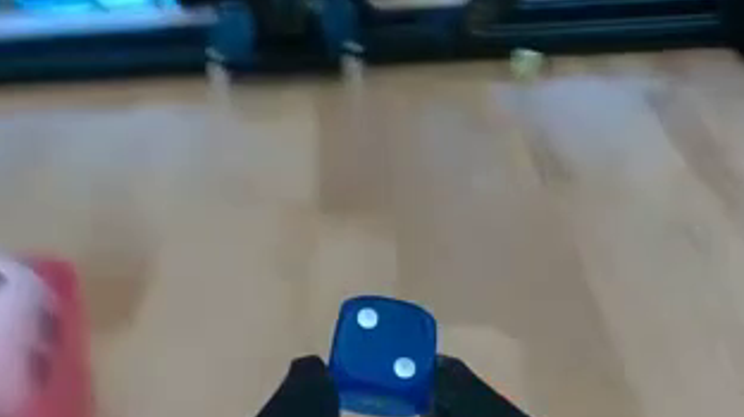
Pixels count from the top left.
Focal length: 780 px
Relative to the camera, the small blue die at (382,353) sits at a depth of 10 cm.
